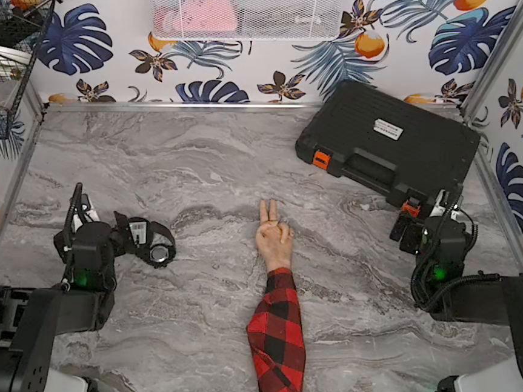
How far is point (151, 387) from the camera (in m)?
0.807
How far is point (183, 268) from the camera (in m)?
0.946
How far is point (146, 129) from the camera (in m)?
1.198
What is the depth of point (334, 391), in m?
0.803
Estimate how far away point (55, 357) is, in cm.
83.5
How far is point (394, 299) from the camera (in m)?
0.906
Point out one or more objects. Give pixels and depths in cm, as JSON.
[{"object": "black plastic tool case", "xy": [412, 154], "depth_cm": 105.9}, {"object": "pink triangle item", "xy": [209, 2], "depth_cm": 93.8}]
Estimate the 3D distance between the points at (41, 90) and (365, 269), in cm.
95.6
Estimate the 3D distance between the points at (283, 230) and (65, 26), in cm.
70.3
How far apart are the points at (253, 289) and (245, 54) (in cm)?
58.0
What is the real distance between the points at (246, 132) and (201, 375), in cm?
60.1
